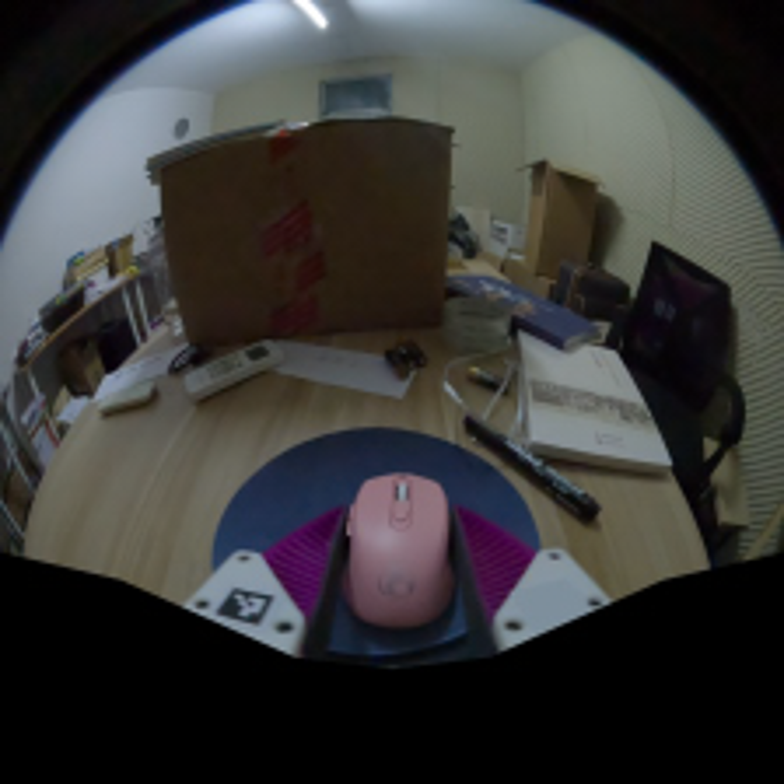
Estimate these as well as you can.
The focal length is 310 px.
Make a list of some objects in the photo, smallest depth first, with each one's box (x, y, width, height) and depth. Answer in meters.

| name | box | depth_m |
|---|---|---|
| black marker pen | [466, 413, 136, 109] | 0.217 |
| dark blue mouse pad | [214, 427, 325, 227] | 0.230 |
| white book | [518, 332, 154, 140] | 0.281 |
| small black object | [466, 368, 38, 24] | 0.336 |
| white remote control | [186, 340, 98, 62] | 0.346 |
| large cardboard box | [161, 119, 291, 227] | 0.347 |
| clear plastic container | [444, 298, 67, 56] | 0.371 |
| small black object | [399, 340, 28, 28] | 0.372 |
| white paper sheet | [273, 340, 140, 59] | 0.372 |
| small black object | [168, 346, 42, 28] | 0.380 |
| large cardboard box | [525, 161, 73, 119] | 1.468 |

